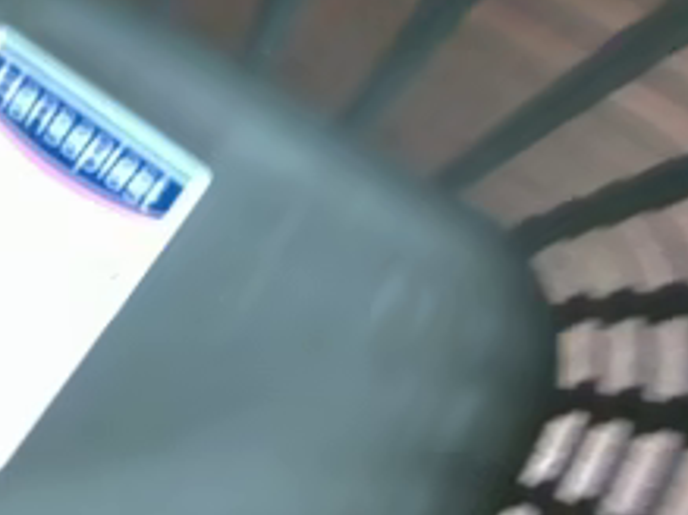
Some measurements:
Work out how far pixel x=353, y=438 is from the camera's viewpoint. (in cm) Format: JSON
Answer: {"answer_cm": 32.9}
What's the distance from my viewpoint to pixel x=344, y=303, in cm? Format: JSON
Answer: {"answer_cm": 33.2}
How far does the camera sit from pixel x=397, y=362, in cm? Format: JSON
Answer: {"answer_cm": 33.3}
Straight-line distance, pixel x=212, y=340 to pixel x=378, y=331, in cm? Format: JSON
Answer: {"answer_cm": 5.3}
Compute the depth of pixel x=212, y=340 in camera coordinates. (in cm) Format: JSON
Answer: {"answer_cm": 32.3}
Along the viewing direction, how far away is pixel x=479, y=290, in cm? Format: JSON
Answer: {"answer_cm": 33.8}
What is the distance between the camera and pixel x=378, y=331, in cm? Format: JSON
Answer: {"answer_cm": 33.3}
